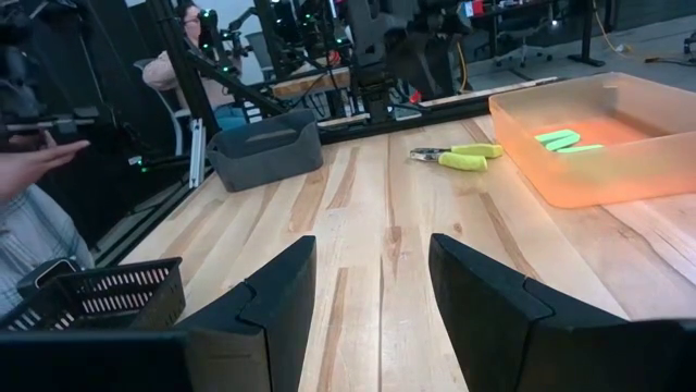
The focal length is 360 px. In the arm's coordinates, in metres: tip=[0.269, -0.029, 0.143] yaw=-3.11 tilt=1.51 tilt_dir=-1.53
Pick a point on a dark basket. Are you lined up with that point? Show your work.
Dark basket: at (122, 297)
Where the gripper would land, going straight down: below the image
Gap right in the image ≈ -0.283 m
Gap up in the image ≈ 0.203 m
Image right, in the arm's axes = (cos(yaw), sin(yaw)) = (cos(-3.11), sin(-3.11)) = (-1.000, -0.032)
Image up, in the arm's axes = (-sin(yaw), cos(yaw)) = (0.032, -1.000)
Move = gap right × image right + gap up × image up = -0.283 × (-1.000, -0.032) + 0.203 × (0.032, -1.000) = (0.289, -0.194) m
New position = tip + move = (0.269, -0.029) + (0.289, -0.194) = (0.558, -0.223) m
Length of the move = √(0.289² + (-0.194)²) = 0.348 m
Lined up (within 0.02 m)? 0.348 ≥ 0.02, so no
